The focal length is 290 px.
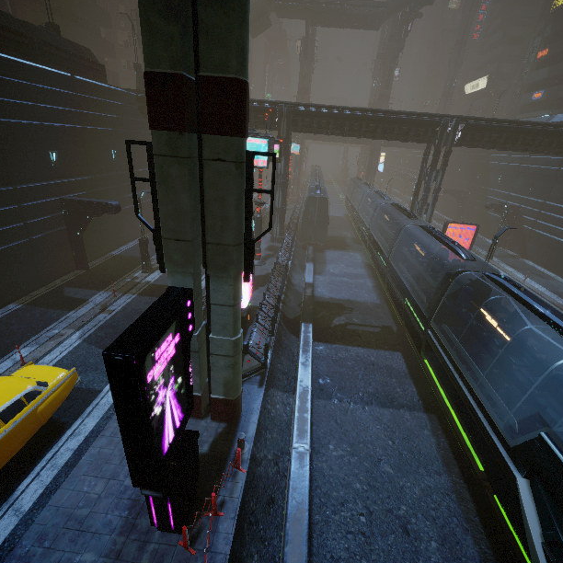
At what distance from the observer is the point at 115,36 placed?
138 ft

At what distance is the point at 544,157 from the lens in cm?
3018

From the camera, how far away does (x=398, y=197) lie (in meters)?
68.3

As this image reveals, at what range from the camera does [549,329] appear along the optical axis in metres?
18.0

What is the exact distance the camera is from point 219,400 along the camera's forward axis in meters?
9.94

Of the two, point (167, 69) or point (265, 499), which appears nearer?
point (167, 69)

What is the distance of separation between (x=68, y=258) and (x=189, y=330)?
18601 mm

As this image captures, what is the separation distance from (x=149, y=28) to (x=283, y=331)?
44.9 feet

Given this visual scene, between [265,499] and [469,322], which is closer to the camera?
[265,499]

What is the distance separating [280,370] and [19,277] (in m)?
15.6

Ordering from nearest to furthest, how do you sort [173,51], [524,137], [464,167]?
[173,51] → [524,137] → [464,167]

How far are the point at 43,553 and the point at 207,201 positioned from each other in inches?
359

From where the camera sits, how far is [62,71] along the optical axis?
1834 cm

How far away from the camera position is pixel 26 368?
9.89 m

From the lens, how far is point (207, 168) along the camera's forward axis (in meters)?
6.91

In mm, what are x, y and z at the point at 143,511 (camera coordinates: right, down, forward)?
(-3638, 6088, 7833)

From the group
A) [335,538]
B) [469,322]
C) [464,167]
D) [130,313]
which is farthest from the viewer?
[464,167]

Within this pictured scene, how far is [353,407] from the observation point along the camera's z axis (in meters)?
12.8

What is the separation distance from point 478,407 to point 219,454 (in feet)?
27.7

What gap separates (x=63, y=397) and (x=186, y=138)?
9.05 meters

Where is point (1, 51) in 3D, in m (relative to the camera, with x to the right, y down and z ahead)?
(-14.20, -11.69, 15.17)

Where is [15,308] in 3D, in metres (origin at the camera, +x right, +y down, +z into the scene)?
(-14.22, 1.46, 15.92)

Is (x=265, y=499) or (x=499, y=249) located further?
(x=499, y=249)
